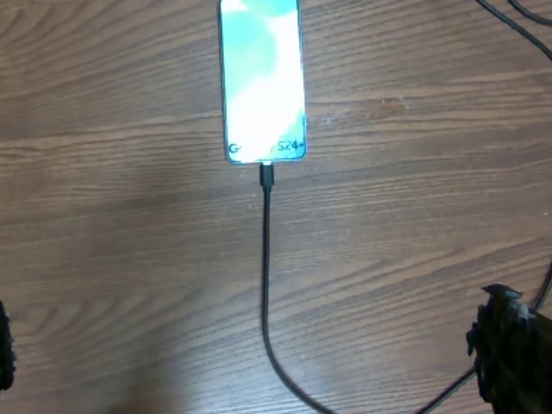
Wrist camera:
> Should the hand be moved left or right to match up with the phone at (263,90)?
The phone at (263,90)? right.
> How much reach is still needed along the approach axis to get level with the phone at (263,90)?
Roughly 34.1 centimetres.
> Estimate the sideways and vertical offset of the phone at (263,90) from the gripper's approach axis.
You'd move 3.2 centimetres right and 5.4 centimetres down.
